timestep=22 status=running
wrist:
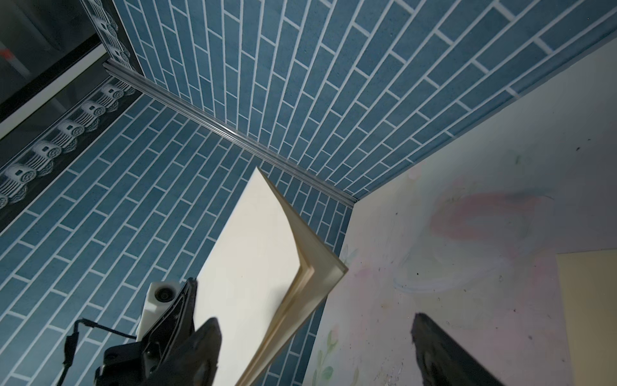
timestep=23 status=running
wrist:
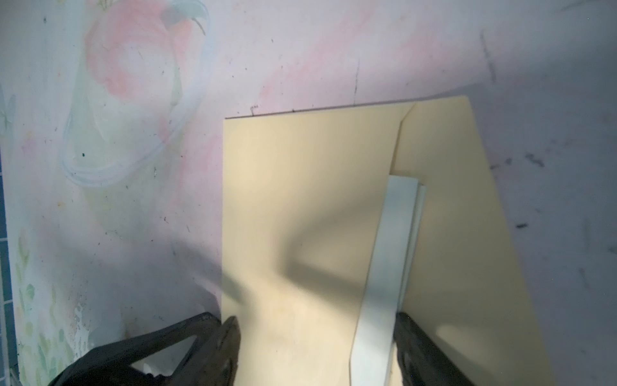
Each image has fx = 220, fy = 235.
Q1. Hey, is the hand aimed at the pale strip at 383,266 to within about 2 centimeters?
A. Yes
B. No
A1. B.

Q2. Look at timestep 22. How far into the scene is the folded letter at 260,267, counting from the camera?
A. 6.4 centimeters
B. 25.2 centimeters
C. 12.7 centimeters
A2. C.

